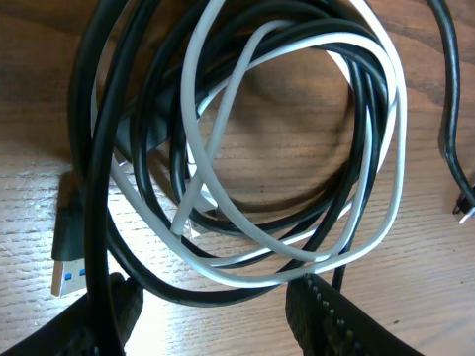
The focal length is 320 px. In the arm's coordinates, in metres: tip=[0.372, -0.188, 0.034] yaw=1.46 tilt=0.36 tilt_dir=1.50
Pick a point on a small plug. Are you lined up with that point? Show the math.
Small plug: pixel (464, 211)
Spot straight below the gripper: (177, 220)
Offset right in the picture ~ 0.177 m
Offset up in the picture ~ -0.029 m (measured in the arm's xy plane; from this camera angle, the point appears above the landing spot)
Picture right, in the arm's axes = (cos(yaw), sin(yaw)) = (cos(1.46), sin(1.46)) = (0.111, 0.994)
Picture up, in the arm's axes = (-sin(yaw), cos(yaw)) = (-0.994, 0.111)
Move = offset right * picture right + offset up * picture up = 0.177 * (0.111, 0.994) + (-0.029) * (-0.994, 0.111) = (0.048, 0.173) m
New position = tip + move = (0.372, -0.188) + (0.048, 0.173) = (0.420, -0.015) m
Distance to move = sqrt(0.048**2 + 0.173**2) = 0.180 m
Lined up (within 0.02 m)? 0.180 >= 0.02, so no
